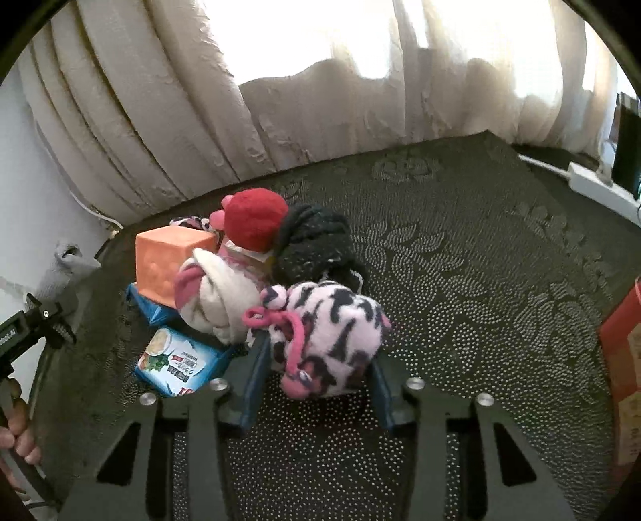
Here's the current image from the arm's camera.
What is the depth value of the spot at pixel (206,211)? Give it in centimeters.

34.2 centimeters

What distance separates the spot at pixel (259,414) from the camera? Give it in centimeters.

12.7 centimeters

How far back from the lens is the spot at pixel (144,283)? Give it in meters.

0.170 meters

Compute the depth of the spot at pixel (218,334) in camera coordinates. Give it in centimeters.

14.7 centimeters

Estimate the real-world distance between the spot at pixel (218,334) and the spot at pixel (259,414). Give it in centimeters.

5.7 centimeters

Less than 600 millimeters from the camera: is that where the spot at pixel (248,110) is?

Yep

